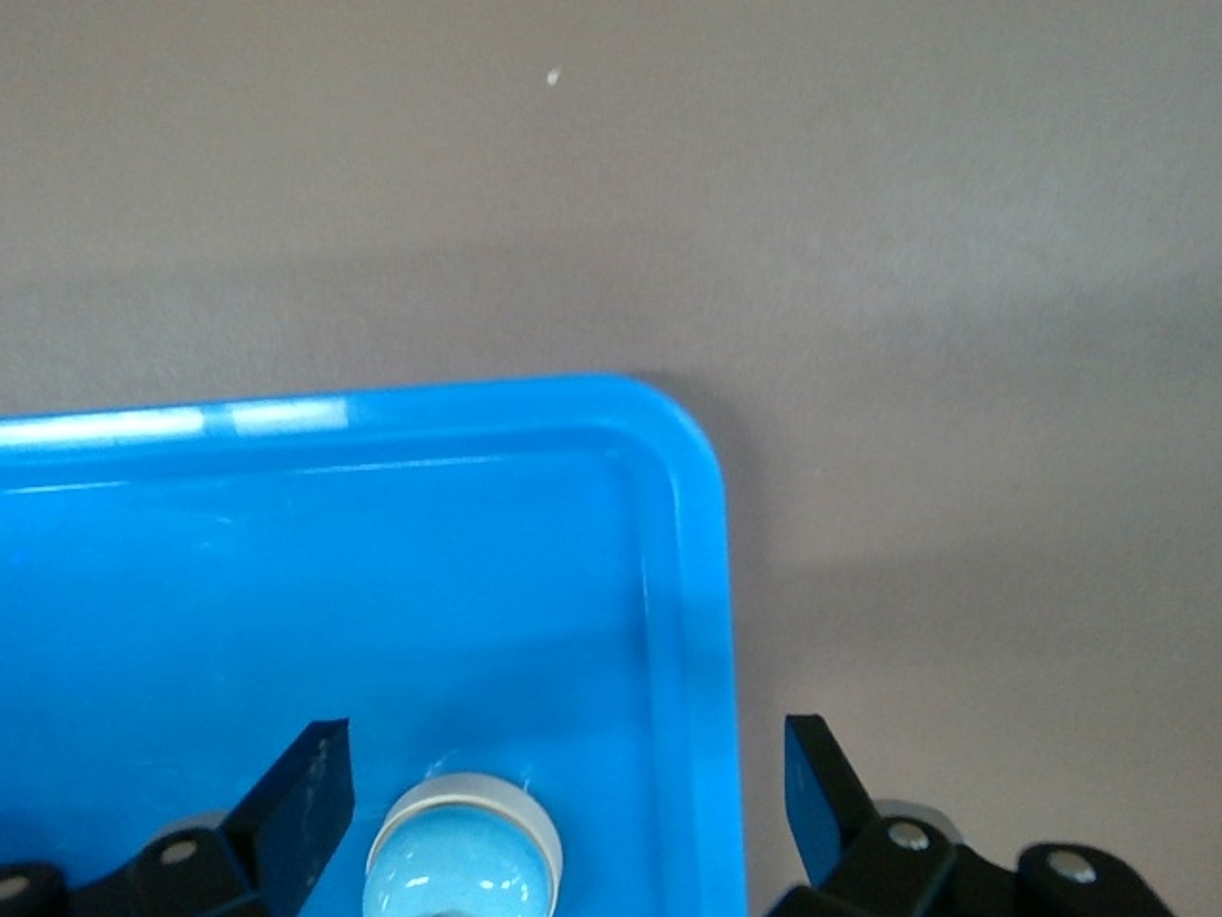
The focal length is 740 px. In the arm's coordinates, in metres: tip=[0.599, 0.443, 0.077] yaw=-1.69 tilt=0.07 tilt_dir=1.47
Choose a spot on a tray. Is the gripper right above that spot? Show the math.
Tray: pixel (472, 572)
Where the gripper would land: (595, 617)
Offset right in the picture ≈ -0.039 m
Offset up in the picture ≈ 0.015 m
Picture right, in the arm's axes = (cos(yaw), sin(yaw)) = (cos(-1.69), sin(-1.69)) = (-0.119, -0.993)
Picture up, in the arm's axes = (-sin(yaw), cos(yaw)) = (0.993, -0.119)
Move = offset right × picture right + offset up × picture up = -0.039 × (-0.119, -0.993) + 0.015 × (0.993, -0.119) = (0.020, 0.037) m
Goal = tip + move = (0.599, 0.443) + (0.020, 0.037) = (0.619, 0.480) m
Length of the move = √(0.020² + 0.037²) = 0.042 m
Lined up (within 0.02 m)? 0.042 ≥ 0.02, so no
